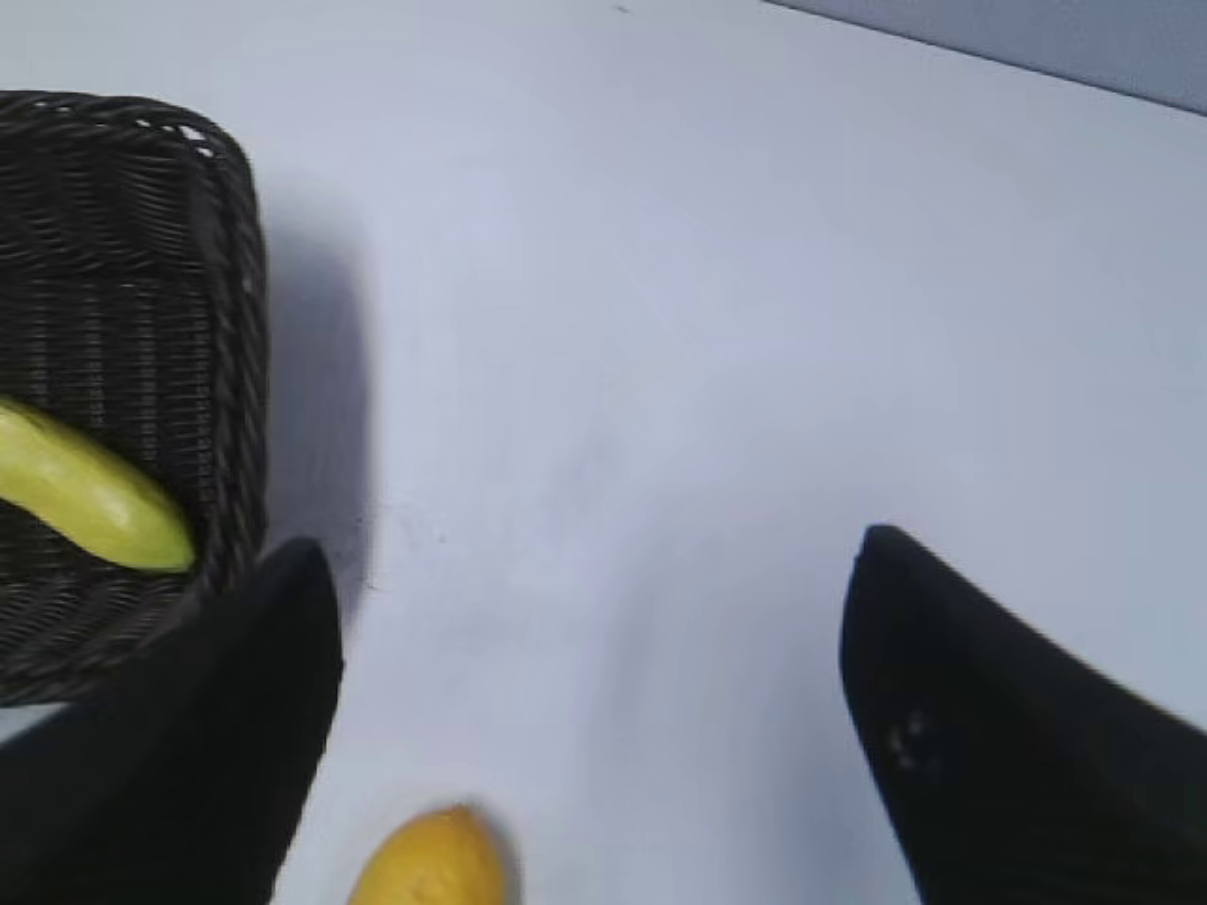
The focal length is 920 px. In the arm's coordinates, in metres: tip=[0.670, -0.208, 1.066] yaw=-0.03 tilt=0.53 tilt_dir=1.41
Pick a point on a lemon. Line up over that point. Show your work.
Lemon: at (442, 858)
Spot straight below the gripper: (534, 540)
Gap right in the image ≈ -0.035 m
Gap up in the image ≈ -0.115 m
Image right, in the arm's axes = (cos(yaw), sin(yaw)) = (cos(-0.03), sin(-0.03)) = (1.000, -0.030)
Image up, in the arm's axes = (-sin(yaw), cos(yaw)) = (0.030, 1.000)
Move = gap right × image right + gap up × image up = -0.035 × (1.000, -0.030) + (-0.115) × (0.030, 1.000) = (-0.038, -0.114) m
Target = tip + move = (0.670, -0.208) + (-0.038, -0.114) = (0.632, -0.322) m
Distance to move = √((-0.038)² + (-0.114)²) = 0.120 m
Lined up already (within 0.02 m)? 0.120 ≥ 0.02, so no
